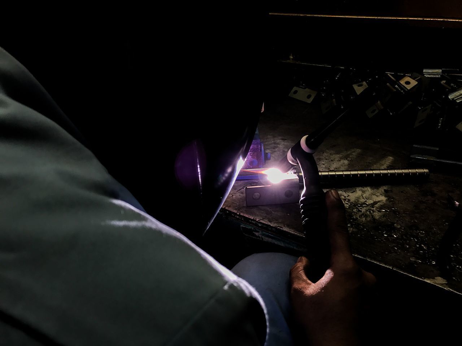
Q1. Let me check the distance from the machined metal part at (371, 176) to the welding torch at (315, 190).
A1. 0.117 metres

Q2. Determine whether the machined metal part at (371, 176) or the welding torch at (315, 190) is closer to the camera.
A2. the welding torch

